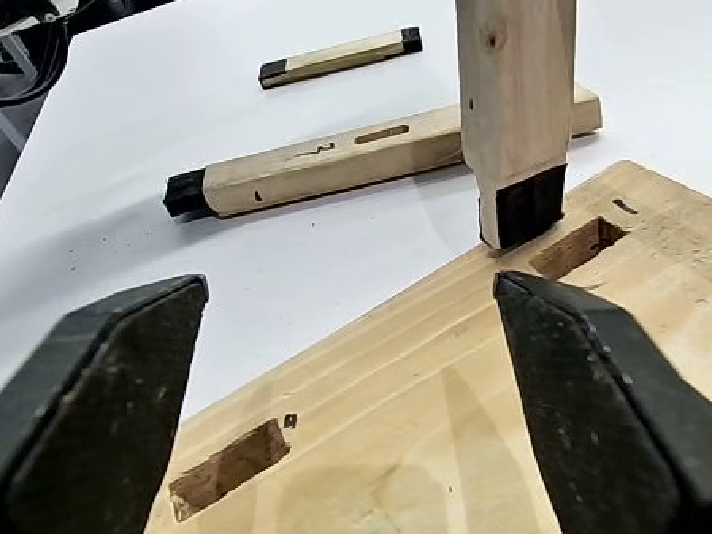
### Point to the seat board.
<447, 457>

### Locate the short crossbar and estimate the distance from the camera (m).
<341, 56>, 0.400 m

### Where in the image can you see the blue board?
blue board not visible

